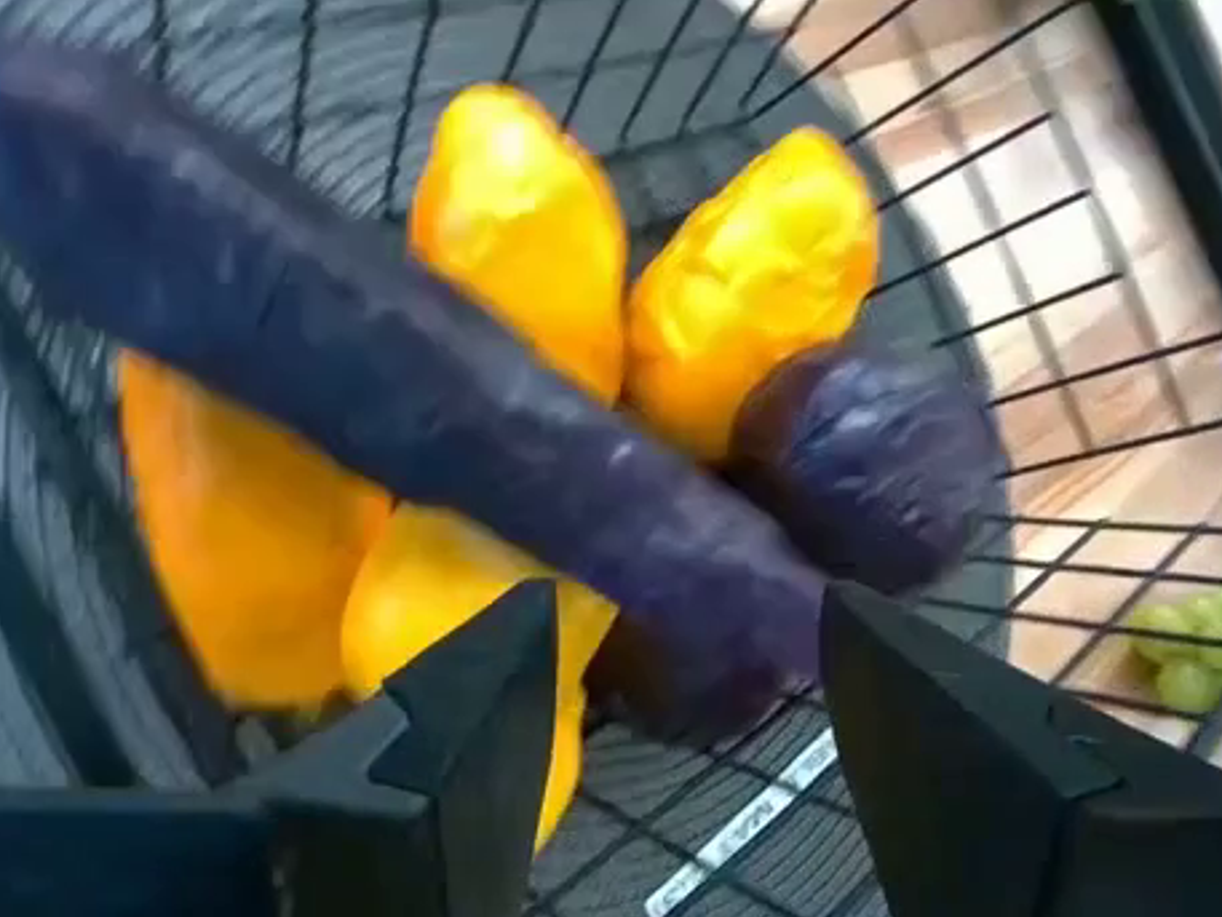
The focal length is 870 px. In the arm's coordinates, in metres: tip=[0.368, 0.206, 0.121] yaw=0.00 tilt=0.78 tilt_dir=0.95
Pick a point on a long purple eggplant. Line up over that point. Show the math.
Long purple eggplant: at (381, 410)
Going straight down, the gripper lands at: (411, 664)
Error right in the picture ≈ -0.035 m
Error up in the picture ≈ 0.033 m
Picture right, in the arm's axes = (cos(yaw), sin(yaw)) = (cos(0.00), sin(0.00)) = (1.000, 0.000)
Picture up, in the arm's axes = (-sin(yaw), cos(yaw)) = (0.000, 1.000)
Move = error right × picture right + error up × picture up = -0.035 × (1.000, 0.000) + 0.033 × (0.000, 1.000) = (-0.035, 0.033) m
Goal = tip + move = (0.368, 0.206) + (-0.035, 0.033) = (0.333, 0.239) m
Distance to move = √((-0.035)² + 0.033²) = 0.048 m
Already lined up (within 0.02 m)? 0.048 ≥ 0.02, so no
